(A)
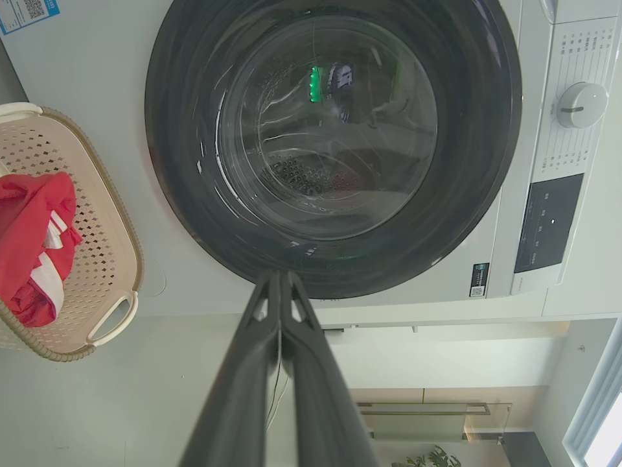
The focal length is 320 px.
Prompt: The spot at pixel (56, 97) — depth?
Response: 43.9 cm

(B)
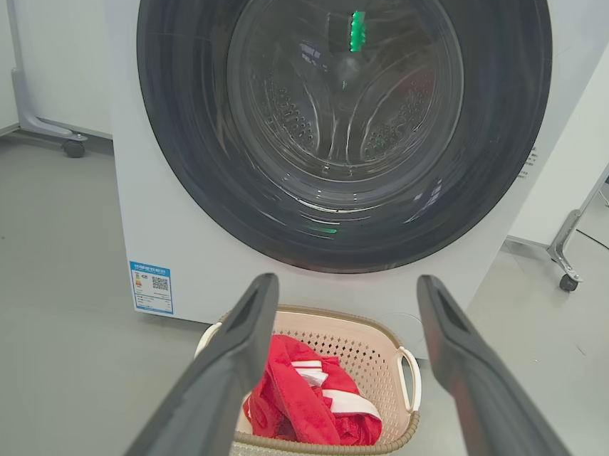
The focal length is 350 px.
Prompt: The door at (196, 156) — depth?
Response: 48.8 cm

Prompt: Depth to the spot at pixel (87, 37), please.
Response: 105.9 cm

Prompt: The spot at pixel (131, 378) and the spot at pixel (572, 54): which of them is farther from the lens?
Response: The spot at pixel (131, 378)

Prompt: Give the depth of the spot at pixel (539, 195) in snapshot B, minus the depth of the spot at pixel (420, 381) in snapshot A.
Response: -273.8 cm

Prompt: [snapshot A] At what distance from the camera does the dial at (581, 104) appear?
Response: 38.9 cm

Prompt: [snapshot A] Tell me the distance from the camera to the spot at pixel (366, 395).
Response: 397.2 cm

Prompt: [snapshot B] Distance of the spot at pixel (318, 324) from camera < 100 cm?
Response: Yep

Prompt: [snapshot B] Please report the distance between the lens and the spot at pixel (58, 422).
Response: 50.2 cm

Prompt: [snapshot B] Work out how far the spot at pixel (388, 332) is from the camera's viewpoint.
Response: 54.4 cm

